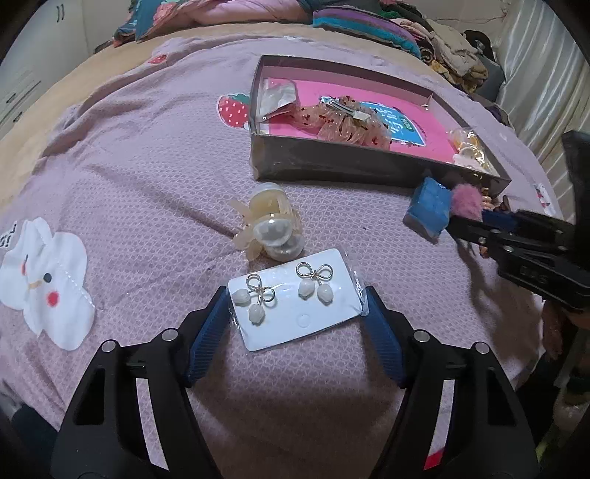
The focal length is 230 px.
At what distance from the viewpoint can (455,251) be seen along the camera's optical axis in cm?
15.5

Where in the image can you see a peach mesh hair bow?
[343,118]

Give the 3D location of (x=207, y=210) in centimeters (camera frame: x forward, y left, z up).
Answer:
(14.0, 5.7, 1.5)

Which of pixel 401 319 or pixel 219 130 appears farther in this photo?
pixel 219 130

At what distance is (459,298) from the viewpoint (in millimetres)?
134

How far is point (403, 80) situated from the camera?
285mm

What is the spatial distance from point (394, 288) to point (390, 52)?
1023 millimetres

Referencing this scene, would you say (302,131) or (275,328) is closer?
(275,328)

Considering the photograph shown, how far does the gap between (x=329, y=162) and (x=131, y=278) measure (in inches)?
6.05

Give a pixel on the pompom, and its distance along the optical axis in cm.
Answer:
(467,199), 14.9 cm

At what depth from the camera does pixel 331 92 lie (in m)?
0.27

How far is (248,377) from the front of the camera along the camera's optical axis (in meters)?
0.10

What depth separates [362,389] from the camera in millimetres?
98

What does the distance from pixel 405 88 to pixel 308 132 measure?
255 mm

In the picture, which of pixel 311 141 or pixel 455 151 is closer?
pixel 311 141

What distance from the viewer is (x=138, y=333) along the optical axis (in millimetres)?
98

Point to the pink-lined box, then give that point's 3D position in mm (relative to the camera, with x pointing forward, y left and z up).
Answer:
[332,162], at (154, -27, 51)

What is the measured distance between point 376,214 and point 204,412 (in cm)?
16.9

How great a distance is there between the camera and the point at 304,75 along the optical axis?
0.28 m

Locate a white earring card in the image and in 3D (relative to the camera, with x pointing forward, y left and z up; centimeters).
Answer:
(295,302), at (11.2, 0.0, -3.4)

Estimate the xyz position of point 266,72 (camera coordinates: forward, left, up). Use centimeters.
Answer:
(26.7, 4.1, 23.5)
